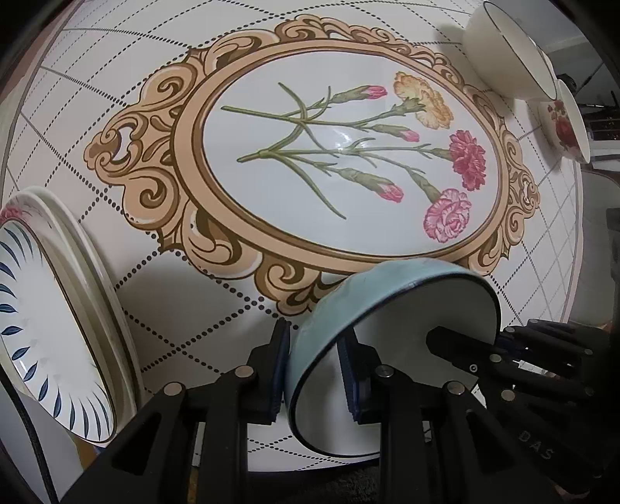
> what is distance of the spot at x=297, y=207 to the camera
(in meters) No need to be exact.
0.14
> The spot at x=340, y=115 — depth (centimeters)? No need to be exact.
13
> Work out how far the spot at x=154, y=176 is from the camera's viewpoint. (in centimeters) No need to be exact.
12
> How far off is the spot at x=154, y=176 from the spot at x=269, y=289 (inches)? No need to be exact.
4
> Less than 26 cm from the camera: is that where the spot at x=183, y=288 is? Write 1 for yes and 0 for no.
1
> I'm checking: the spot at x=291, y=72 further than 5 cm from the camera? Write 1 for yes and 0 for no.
1
